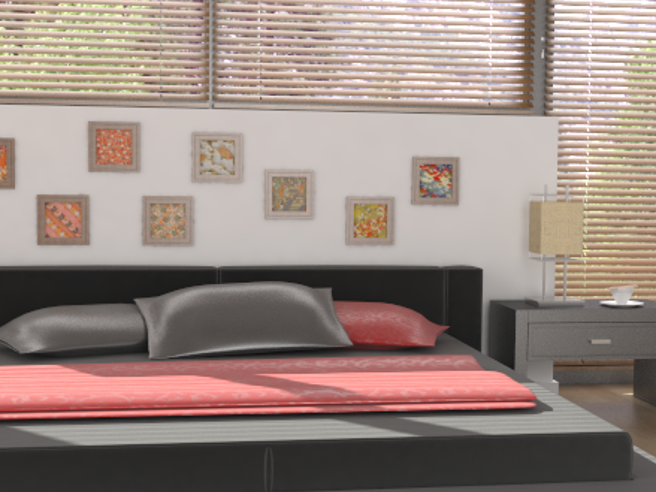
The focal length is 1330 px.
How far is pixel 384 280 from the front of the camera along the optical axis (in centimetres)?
535

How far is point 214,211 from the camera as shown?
543cm

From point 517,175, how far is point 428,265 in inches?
21.3

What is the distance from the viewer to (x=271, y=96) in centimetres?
573

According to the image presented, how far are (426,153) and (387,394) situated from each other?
2099 mm

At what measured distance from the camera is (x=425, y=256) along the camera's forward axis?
5.56 metres

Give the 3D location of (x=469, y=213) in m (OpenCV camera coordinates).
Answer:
(0.60, -0.14, 5.58)

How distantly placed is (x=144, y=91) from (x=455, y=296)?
1.59 metres

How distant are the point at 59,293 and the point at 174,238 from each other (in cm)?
52

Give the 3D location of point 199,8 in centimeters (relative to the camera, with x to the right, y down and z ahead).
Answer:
(-54, -100, 564)

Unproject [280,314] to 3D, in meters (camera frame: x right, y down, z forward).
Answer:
(-0.17, 0.24, 4.70)

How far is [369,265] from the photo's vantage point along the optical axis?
17.7 ft

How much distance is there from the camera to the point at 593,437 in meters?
3.30

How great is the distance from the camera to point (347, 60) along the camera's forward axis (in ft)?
18.8

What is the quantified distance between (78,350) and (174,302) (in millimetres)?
381

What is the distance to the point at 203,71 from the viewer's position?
5674 mm

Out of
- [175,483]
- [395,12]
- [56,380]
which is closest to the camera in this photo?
[175,483]

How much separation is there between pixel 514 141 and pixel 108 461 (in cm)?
293

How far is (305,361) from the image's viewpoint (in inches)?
167

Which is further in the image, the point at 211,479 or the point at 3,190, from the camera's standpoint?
the point at 3,190

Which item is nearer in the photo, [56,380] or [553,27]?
[56,380]

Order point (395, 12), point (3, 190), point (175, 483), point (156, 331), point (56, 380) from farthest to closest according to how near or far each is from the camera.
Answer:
point (395, 12) > point (3, 190) > point (156, 331) > point (56, 380) > point (175, 483)
